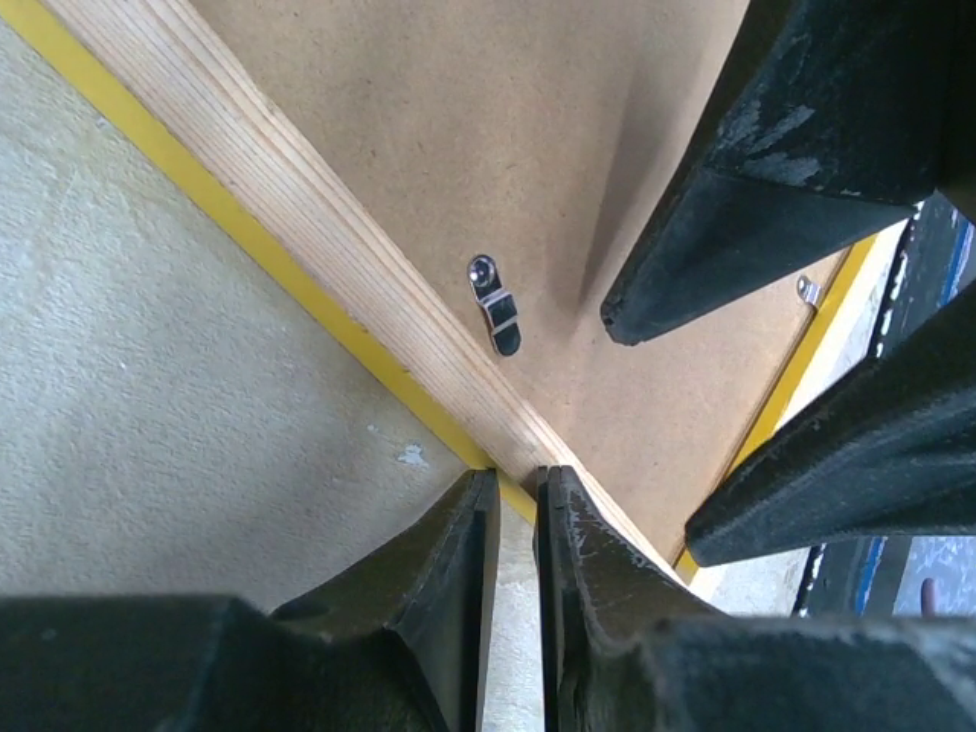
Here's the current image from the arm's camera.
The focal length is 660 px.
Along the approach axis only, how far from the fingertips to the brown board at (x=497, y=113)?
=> Close to 53 mm.
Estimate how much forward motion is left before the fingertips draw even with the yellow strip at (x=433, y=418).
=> Roughly 6 mm.
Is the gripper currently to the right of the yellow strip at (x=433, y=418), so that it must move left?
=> yes
